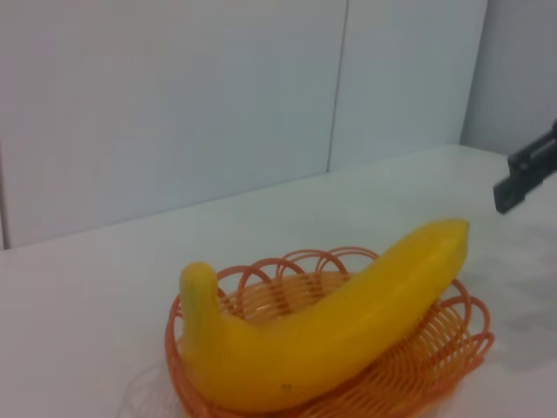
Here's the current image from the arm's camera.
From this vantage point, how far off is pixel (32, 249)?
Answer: About 41.3 cm.
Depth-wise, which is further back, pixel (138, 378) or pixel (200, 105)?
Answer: Pixel (200, 105).
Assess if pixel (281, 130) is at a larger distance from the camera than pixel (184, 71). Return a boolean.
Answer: True
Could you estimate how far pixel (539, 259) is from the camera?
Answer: About 47.1 cm.
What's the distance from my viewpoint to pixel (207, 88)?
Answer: About 49.4 cm.
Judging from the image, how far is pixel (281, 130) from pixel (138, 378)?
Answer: About 36.4 cm.
